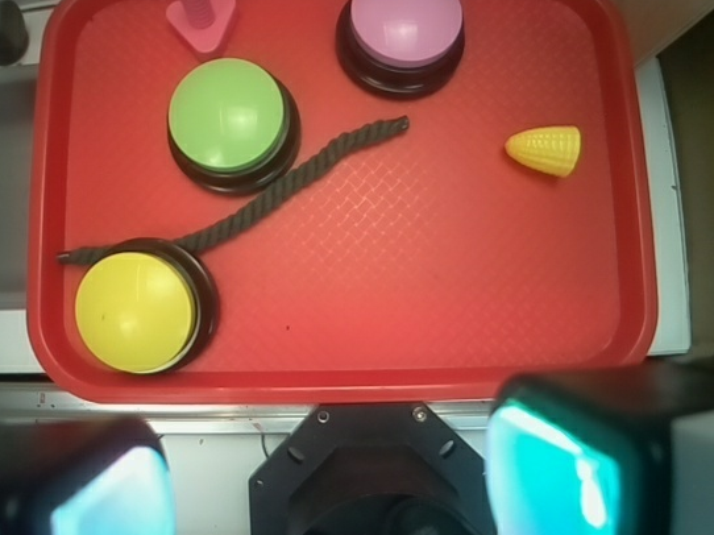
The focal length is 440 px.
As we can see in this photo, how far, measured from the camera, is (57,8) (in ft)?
0.886

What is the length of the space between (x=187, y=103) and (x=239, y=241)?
3.39 inches

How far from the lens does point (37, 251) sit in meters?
0.247

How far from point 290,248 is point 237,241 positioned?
3.4cm

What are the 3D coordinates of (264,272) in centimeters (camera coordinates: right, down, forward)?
(-5.8, 0.3, 27.1)

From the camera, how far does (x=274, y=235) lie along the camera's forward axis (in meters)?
0.274

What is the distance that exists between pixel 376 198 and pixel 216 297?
0.385 feet

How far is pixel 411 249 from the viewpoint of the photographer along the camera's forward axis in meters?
0.279

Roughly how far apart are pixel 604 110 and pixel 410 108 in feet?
0.443

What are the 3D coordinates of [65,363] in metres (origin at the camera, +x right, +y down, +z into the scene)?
(-0.174, 0.057, 0.242)

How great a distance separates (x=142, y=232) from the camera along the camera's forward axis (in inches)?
10.55

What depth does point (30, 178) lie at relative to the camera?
0.256m

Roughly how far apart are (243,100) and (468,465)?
247mm

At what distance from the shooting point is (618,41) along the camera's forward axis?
0.293 meters

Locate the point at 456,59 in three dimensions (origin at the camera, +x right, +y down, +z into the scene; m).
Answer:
(0.065, -0.136, 0.288)

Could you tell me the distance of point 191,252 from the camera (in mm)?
267

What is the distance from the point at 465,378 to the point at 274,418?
0.390 feet

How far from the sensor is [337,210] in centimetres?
27.9
